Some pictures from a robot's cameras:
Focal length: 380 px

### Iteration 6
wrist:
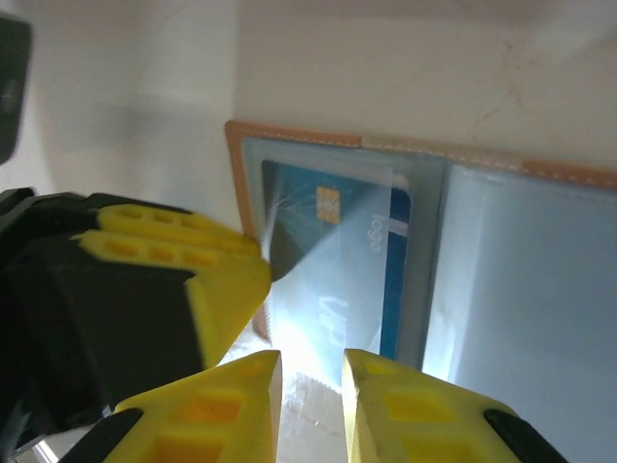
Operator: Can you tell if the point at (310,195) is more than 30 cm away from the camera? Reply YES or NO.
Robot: NO.
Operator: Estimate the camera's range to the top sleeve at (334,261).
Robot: I'd estimate 12.5 cm.
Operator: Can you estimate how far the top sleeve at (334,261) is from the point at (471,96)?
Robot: They're about 6.2 cm apart.

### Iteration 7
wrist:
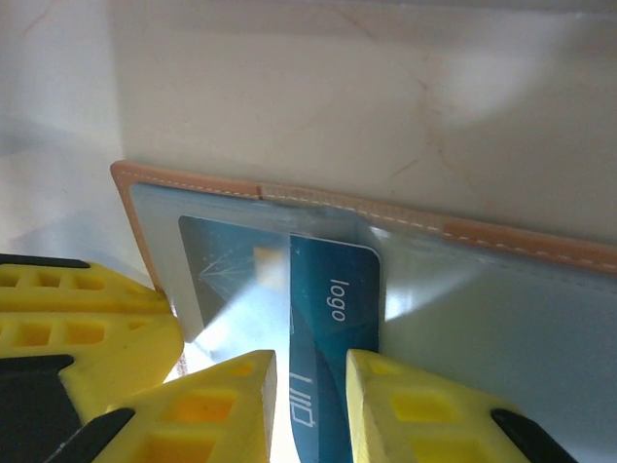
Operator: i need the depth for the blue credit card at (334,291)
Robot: About 8.8 cm from the camera.
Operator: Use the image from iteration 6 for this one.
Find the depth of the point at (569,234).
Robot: Somewhere near 8.3 cm.

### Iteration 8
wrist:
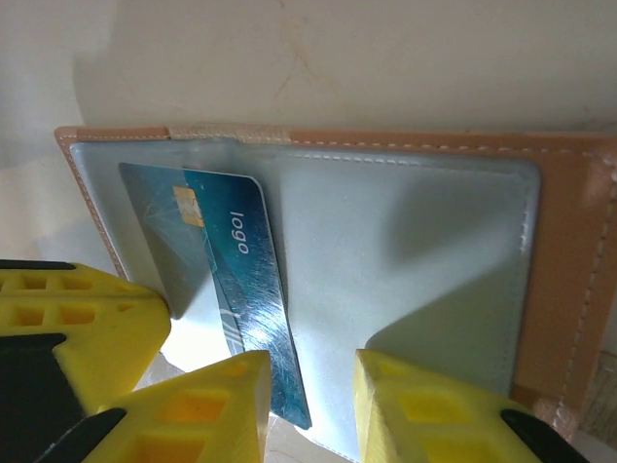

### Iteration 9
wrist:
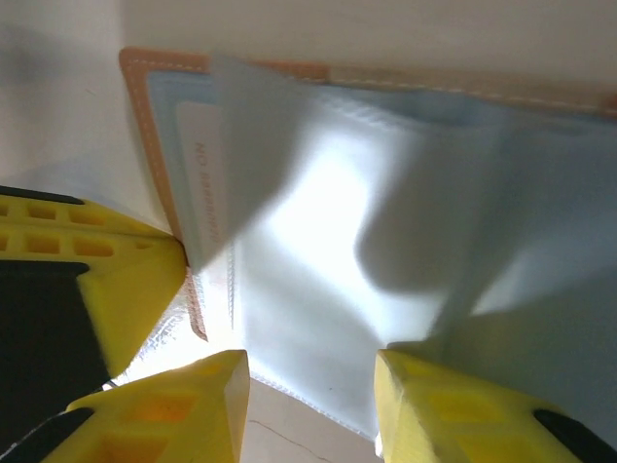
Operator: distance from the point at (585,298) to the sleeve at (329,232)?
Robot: About 5.1 cm.

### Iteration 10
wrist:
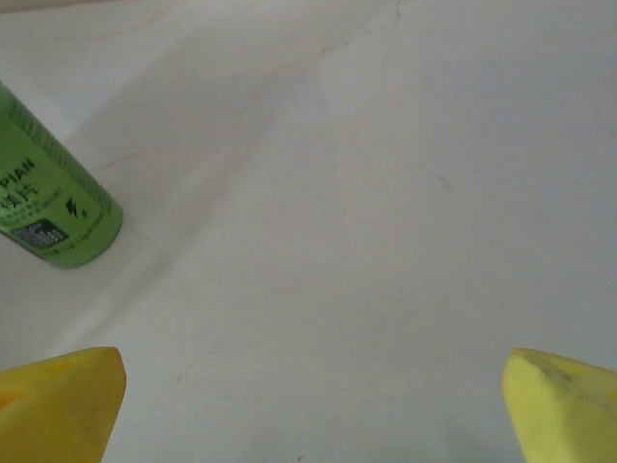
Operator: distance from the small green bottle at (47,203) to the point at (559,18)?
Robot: About 32.2 cm apart.
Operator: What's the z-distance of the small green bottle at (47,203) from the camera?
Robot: Roughly 17.3 cm.
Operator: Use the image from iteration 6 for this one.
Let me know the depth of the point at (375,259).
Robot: It's 11.5 cm away.
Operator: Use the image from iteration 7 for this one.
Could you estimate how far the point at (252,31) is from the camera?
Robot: 7.9 cm or so.
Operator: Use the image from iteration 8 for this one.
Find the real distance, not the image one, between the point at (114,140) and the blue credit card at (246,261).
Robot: Estimated: 5.9 cm.
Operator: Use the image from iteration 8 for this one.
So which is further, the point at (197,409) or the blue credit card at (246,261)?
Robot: It would be the blue credit card at (246,261).
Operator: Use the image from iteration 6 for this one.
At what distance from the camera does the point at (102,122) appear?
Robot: 21.4 cm, roughly.
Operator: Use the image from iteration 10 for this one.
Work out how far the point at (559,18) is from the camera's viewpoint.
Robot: The camera is 25.1 cm from the point at (559,18).
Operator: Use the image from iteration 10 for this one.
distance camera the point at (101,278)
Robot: Depth: 19.6 cm.
